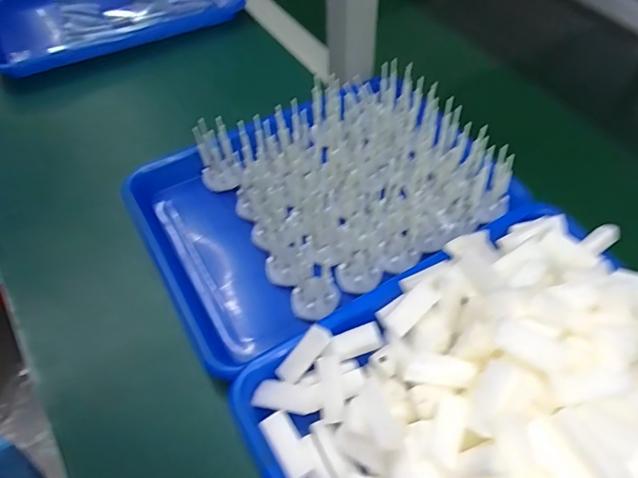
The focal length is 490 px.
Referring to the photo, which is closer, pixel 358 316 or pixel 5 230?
pixel 358 316

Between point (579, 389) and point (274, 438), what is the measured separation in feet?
0.67

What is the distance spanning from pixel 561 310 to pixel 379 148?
0.25m

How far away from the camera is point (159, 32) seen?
2.199 feet

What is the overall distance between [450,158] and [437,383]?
0.771 feet

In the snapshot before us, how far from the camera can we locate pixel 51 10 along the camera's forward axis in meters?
0.78

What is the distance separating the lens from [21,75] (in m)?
0.65

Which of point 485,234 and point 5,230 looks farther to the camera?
point 5,230

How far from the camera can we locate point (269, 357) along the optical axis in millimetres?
367

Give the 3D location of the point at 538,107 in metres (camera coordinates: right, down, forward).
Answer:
(0.378, -0.227, 0.807)

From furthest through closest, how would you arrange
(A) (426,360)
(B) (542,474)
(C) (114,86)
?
(C) (114,86) → (A) (426,360) → (B) (542,474)

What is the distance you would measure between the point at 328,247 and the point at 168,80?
386 millimetres

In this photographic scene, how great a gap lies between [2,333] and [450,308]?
1207 mm

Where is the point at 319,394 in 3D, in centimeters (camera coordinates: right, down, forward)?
(0.1, 11.4, 35.5)

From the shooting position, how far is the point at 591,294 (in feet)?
1.04

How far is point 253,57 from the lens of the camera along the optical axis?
0.70m

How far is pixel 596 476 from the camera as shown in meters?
0.27

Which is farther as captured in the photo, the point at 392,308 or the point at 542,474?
the point at 392,308

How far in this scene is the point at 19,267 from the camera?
0.52 metres

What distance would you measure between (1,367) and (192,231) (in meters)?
1.01

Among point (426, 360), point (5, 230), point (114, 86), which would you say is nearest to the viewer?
point (426, 360)

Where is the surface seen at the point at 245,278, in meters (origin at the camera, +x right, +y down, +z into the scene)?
(-0.066, 0.035, 0.446)

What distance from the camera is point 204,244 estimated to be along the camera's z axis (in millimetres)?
480
